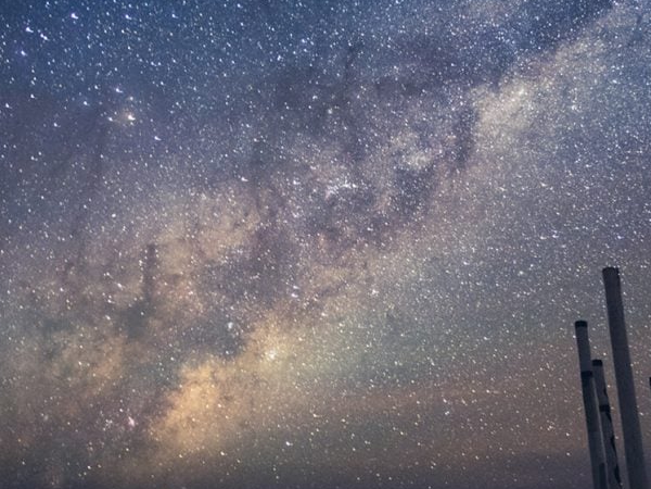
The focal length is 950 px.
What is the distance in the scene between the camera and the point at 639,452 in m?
16.5

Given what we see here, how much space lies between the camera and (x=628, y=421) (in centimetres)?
1654

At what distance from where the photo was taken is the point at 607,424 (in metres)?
19.3

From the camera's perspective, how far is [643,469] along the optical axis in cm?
1651

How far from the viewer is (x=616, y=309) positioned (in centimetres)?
1704

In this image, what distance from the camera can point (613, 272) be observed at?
1722 cm

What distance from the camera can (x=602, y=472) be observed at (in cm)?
2034
